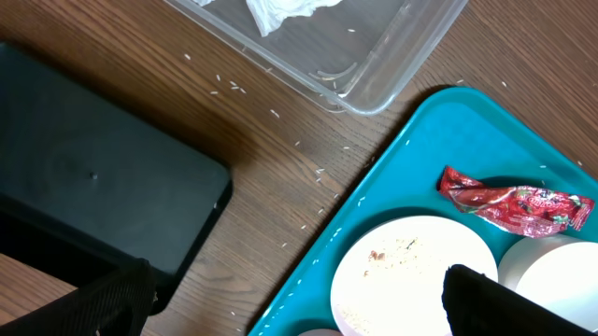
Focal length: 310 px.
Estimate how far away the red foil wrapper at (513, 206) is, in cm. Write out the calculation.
Actual span ≈ 4.8 cm
Edges: (509, 231), (518, 186)
Span in the image = √((518 − 509)² + (231 − 186)²) = 46 px
Depth = focal length × actual span ÷ span in the image = 310 × 4.8 ÷ 46 = 32.3 cm
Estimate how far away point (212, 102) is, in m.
0.301
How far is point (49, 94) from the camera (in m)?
0.290
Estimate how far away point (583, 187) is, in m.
0.325
